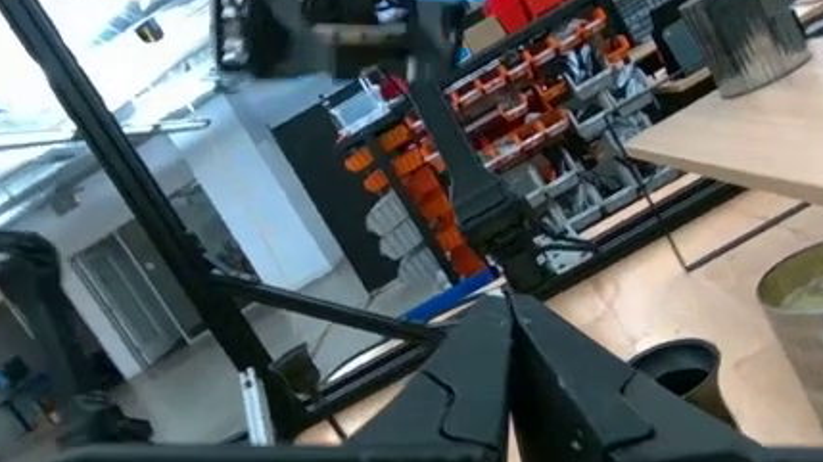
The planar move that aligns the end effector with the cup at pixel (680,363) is 5.7 cm right and 4.7 cm down.
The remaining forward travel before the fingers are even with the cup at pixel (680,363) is 5.5 cm.
